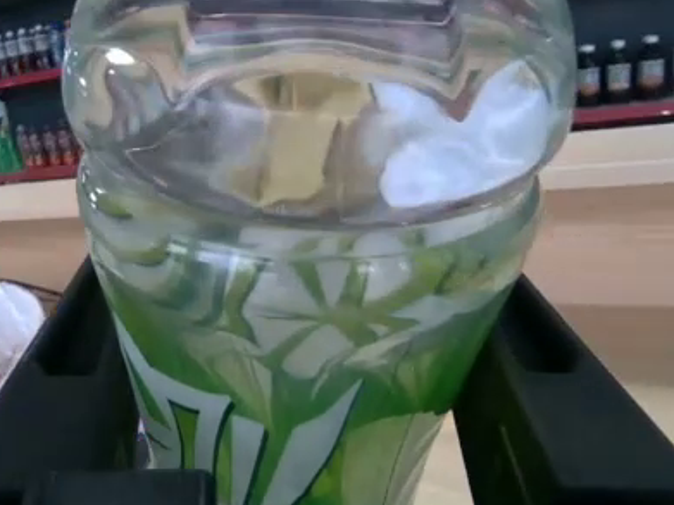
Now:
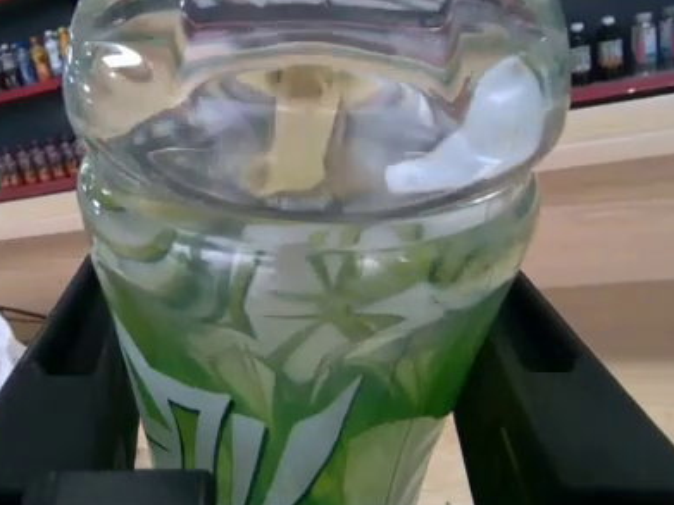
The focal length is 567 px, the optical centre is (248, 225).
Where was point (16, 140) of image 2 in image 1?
[43, 121]
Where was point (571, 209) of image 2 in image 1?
[616, 227]
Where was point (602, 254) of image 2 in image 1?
[644, 275]
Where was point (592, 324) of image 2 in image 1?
[630, 345]
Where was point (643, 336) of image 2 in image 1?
out of view
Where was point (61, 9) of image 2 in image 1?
out of view
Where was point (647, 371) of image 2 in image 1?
out of view
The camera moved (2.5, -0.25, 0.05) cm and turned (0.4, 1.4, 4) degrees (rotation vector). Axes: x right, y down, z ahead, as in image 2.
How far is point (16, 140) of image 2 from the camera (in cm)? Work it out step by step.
Match in image 1: (43, 121)
Lens distortion: small
Corrected for the turn = (43, 121) rotated by (-0.4, -1.4, -4) degrees = (21, 139)
Disparity in x = 21 - 16 = 5 px, too small to triangulate
Estimated depth ≈ 271.5 cm
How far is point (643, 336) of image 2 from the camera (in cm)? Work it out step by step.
Match in image 1: out of view, so can't triangulate
Estimated depth ≈ 47.9 cm
